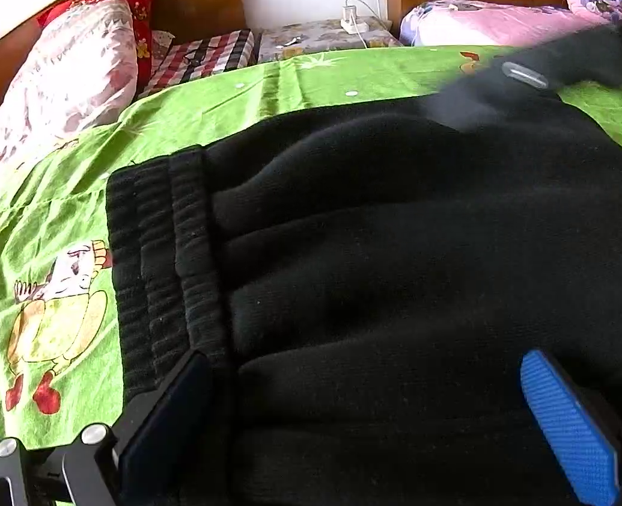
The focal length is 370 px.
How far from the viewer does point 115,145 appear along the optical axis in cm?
37.1

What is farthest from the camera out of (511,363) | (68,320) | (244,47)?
(244,47)

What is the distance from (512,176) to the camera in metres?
0.157

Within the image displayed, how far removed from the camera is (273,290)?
0.123 m

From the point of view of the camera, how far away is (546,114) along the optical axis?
0.190 m

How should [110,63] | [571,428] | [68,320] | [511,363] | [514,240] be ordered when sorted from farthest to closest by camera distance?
[110,63]
[68,320]
[514,240]
[511,363]
[571,428]

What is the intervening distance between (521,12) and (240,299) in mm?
1477

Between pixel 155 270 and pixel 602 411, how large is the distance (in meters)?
0.142

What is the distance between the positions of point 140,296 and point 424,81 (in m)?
0.374

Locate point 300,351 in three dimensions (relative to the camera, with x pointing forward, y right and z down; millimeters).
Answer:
(111, -4, 30)

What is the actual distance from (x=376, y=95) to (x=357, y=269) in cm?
28.7

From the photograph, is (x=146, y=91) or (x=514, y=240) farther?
(x=146, y=91)

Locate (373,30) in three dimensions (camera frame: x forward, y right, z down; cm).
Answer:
(116.5, 20.1, -81.4)

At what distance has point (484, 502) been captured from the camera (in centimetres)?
6.7

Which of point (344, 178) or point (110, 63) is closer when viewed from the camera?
point (344, 178)

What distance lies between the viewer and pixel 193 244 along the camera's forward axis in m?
0.131

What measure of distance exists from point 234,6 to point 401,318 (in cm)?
158.0

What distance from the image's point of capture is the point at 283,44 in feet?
3.888

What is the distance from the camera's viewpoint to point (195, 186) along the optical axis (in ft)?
0.470

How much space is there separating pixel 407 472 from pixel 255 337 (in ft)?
0.199

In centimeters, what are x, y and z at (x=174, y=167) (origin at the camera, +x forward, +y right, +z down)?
(14.7, -5.9, -3.6)

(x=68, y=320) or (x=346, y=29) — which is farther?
(x=346, y=29)

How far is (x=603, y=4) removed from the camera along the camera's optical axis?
0.856 meters
